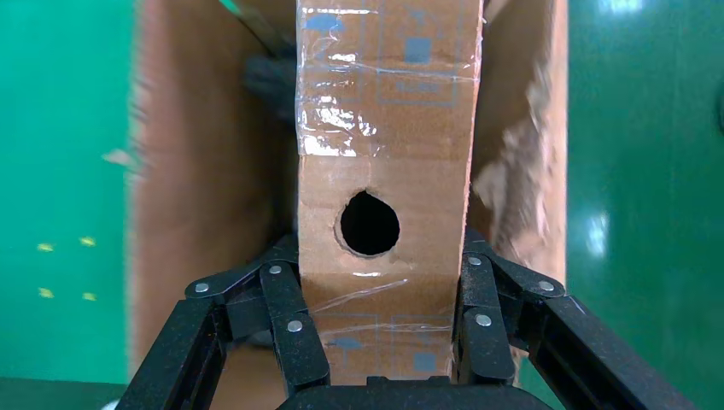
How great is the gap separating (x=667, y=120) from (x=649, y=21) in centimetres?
11.2

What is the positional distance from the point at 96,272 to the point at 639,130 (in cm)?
70.3

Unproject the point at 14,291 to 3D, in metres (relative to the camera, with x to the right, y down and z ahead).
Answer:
(-0.477, 0.112, 0.503)

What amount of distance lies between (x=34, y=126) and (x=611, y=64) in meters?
0.710

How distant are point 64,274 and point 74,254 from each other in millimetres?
33

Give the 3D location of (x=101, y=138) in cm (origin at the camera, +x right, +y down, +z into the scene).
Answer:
(-33.7, -9.0, 47.2)

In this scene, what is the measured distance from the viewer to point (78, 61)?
0.460 metres

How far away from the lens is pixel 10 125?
0.476 meters

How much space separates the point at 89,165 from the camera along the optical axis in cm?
47.7

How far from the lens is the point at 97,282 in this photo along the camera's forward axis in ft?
1.628

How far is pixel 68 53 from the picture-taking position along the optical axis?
1.508 feet

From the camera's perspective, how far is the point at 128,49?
0.457 metres

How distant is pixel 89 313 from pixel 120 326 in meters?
0.046

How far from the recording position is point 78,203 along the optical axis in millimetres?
484

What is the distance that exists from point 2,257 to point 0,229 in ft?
0.127

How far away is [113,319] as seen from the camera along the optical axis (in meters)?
0.502

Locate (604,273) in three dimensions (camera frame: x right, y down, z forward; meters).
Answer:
(0.292, 0.079, 0.451)

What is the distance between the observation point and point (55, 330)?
0.507 metres
